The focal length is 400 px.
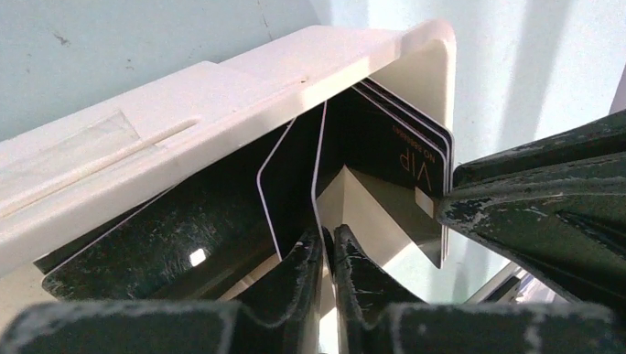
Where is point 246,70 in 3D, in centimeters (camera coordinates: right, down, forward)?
(-2.1, -3.5, 13.0)

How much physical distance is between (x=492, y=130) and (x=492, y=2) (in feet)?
0.334

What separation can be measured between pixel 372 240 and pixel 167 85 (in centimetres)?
10.4

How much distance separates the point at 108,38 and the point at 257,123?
6.6cm

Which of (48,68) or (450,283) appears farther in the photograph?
(450,283)

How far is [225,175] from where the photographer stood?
16.6 centimetres

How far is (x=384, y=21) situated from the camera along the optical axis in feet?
0.630

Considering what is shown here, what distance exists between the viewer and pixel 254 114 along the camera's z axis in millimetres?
97

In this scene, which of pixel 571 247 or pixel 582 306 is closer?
pixel 582 306

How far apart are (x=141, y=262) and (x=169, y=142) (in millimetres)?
78

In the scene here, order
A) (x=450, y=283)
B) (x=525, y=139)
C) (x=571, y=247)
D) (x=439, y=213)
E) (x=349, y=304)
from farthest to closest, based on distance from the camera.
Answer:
1. (x=450, y=283)
2. (x=525, y=139)
3. (x=439, y=213)
4. (x=571, y=247)
5. (x=349, y=304)

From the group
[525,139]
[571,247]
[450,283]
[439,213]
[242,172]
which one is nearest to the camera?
[571,247]

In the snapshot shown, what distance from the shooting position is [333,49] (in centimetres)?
13.1

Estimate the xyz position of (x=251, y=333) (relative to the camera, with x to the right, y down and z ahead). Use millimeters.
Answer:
(-6, 14, 36)

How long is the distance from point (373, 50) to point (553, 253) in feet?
0.261

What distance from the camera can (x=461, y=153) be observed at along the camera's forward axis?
0.288 metres

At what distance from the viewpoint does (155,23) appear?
13.3 cm

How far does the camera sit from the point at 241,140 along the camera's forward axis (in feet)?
0.318

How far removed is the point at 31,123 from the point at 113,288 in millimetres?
63

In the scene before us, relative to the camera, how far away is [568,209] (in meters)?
0.100

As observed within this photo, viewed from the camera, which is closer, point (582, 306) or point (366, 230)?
point (582, 306)

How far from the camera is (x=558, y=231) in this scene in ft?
0.345

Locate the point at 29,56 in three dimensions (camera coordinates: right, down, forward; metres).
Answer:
(-0.082, -0.035, 0.118)
